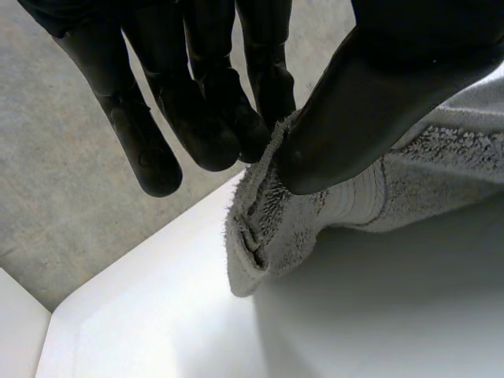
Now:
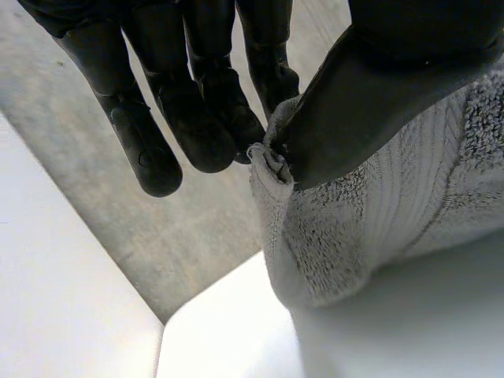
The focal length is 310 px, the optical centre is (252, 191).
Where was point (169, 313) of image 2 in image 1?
[57, 302]
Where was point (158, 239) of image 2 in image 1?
[42, 234]
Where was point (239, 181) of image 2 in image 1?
[124, 178]
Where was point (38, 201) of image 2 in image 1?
out of view
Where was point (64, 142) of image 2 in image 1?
out of view
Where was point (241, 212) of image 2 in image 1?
[127, 205]
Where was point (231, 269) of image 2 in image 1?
[119, 257]
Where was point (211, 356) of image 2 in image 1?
[90, 335]
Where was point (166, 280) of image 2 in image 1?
[53, 272]
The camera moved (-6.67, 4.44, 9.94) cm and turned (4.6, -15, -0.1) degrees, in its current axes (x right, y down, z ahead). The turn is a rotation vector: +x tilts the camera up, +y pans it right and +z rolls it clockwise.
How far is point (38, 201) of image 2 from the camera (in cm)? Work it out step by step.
Same point in image 1: out of view, so can't triangulate
Depth by eye ≈ 43.8 cm
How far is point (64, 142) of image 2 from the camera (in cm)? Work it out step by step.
Same point in image 1: out of view, so can't triangulate
Depth by eye ≈ 52.6 cm
